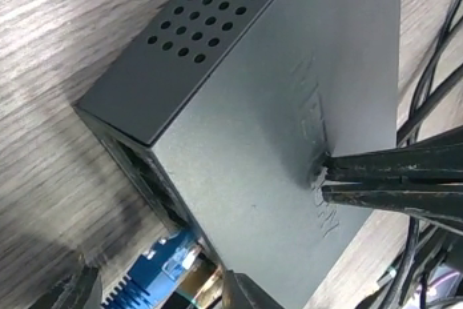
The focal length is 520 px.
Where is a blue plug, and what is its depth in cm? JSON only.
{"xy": [152, 277], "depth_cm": 15.1}
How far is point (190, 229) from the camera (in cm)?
14.9
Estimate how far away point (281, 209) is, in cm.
16.5
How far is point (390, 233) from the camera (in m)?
0.41
